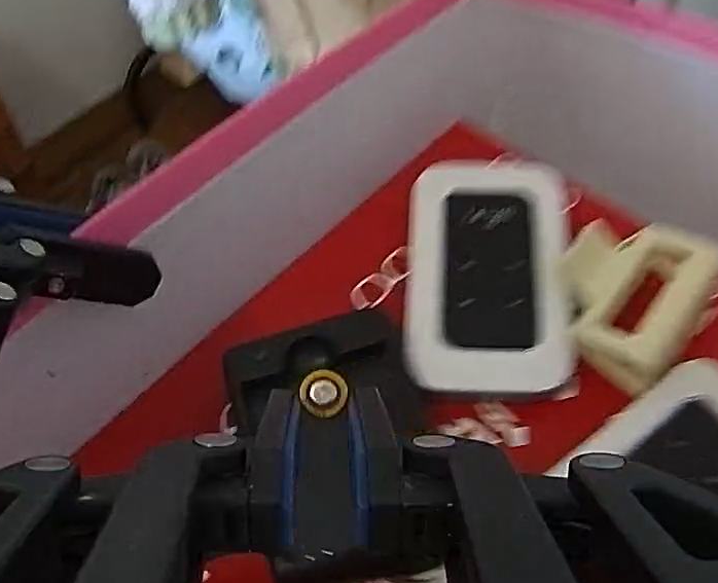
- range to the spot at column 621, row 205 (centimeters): 31.3
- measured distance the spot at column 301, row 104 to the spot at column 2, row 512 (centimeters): 21.0
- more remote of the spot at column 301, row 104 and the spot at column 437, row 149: spot at column 437, row 149
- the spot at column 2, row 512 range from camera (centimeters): 8.2
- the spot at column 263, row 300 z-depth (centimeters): 29.6
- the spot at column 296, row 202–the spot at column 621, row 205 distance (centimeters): 13.8
